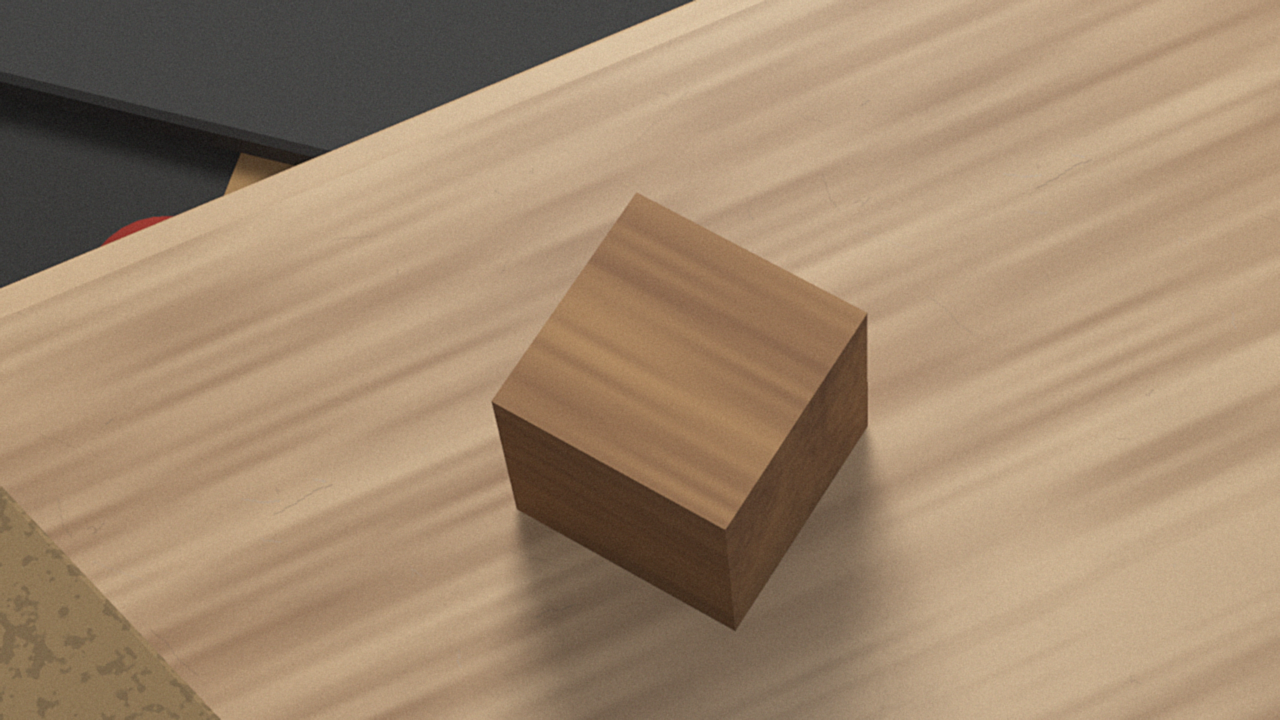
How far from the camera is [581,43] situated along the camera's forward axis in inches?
36.57

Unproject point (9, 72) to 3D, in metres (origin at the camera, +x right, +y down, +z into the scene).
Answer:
(-0.170, -0.077, 0.936)

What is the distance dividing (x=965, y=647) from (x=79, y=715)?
0.138 metres

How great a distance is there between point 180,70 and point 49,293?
0.360 m

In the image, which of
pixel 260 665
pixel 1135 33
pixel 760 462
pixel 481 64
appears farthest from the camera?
pixel 481 64

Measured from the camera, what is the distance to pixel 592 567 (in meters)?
0.541

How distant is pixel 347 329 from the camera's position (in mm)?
562

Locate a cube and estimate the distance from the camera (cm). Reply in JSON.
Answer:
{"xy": [685, 409], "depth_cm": 50.7}

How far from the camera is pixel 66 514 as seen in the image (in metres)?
0.551

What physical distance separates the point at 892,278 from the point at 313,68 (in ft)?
1.304

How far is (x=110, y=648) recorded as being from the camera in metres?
0.482

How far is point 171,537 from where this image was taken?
0.548 m

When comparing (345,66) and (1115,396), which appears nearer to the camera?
(1115,396)

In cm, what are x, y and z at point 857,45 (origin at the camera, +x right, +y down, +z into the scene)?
(3.6, -5.2, 57.9)

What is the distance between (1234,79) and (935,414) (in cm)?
7.8

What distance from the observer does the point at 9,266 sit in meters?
0.926

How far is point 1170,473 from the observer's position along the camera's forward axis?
1.779ft

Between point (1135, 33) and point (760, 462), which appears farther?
point (1135, 33)
